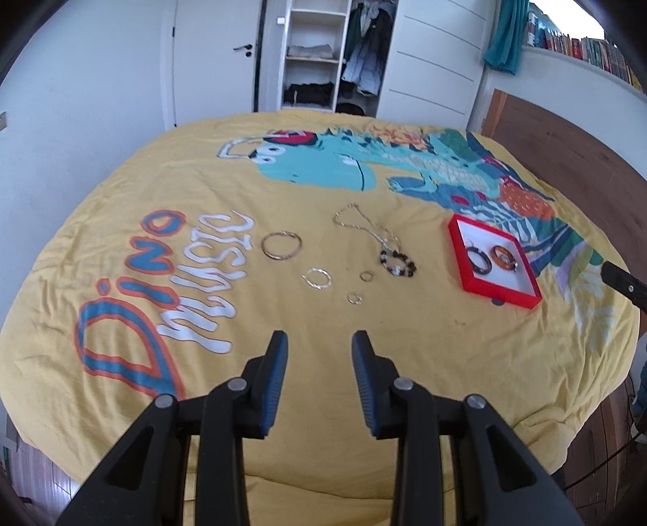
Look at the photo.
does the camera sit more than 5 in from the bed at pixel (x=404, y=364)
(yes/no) Yes.
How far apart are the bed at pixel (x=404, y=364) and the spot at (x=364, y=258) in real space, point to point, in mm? Approx. 193 mm.
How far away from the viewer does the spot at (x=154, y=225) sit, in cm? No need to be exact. Approx. 41 cm.
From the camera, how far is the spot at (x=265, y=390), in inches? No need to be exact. Approx. 3 in.
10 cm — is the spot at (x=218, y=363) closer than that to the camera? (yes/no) No.
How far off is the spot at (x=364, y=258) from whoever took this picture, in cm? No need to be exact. Approx. 42 cm.
